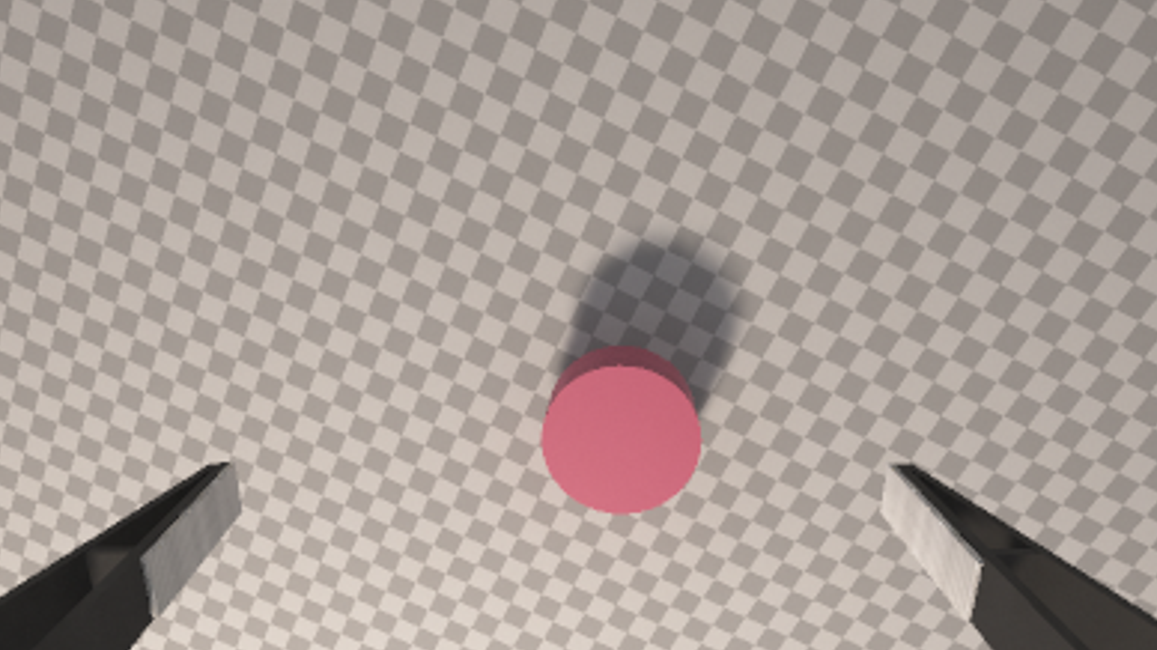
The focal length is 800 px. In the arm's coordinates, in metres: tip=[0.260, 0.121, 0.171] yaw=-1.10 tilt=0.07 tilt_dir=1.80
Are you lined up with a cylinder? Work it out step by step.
Cylinder: pixel (621, 430)
Where the gripper would land: (590, 311)
Gap right in the image ≈ 0.011 m
Gap up in the image ≈ -0.030 m
Image right, in the arm's axes = (cos(yaw), sin(yaw)) = (cos(-1.10), sin(-1.10)) = (0.454, -0.891)
Image up, in the arm's axes = (-sin(yaw), cos(yaw)) = (0.891, 0.454)
Move = gap right · image right + gap up · image up = 0.011 · (0.454, -0.891) + (-0.030) · (0.891, 0.454) = (-0.022, -0.023) m
Goal = tip + move = (0.260, 0.121) + (-0.022, -0.023) = (0.238, 0.098) m
Distance to move = √((-0.022)² + (-0.023)²) = 0.032 m
Lined up (within 0.02 m)? 0.032 ≥ 0.02, so no
